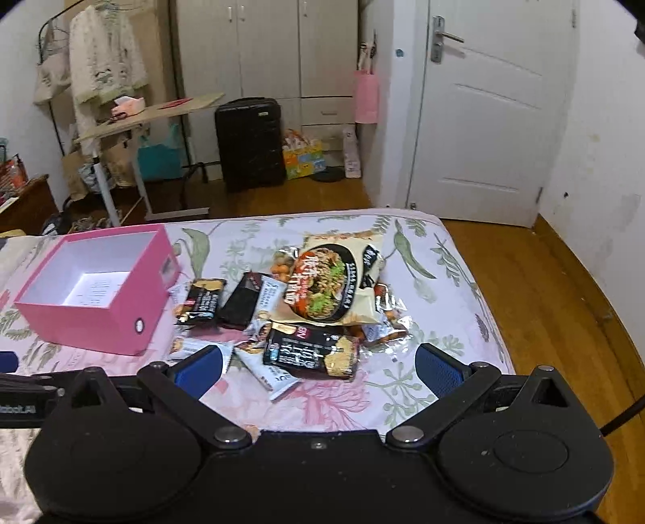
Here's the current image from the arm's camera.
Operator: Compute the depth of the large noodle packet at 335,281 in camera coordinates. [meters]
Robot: 0.40
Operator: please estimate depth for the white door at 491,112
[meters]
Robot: 1.08
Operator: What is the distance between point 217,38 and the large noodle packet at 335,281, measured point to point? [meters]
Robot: 1.73
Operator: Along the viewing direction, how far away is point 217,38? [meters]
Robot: 1.24
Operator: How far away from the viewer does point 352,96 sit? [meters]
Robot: 1.63
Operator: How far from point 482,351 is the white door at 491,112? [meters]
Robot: 1.26
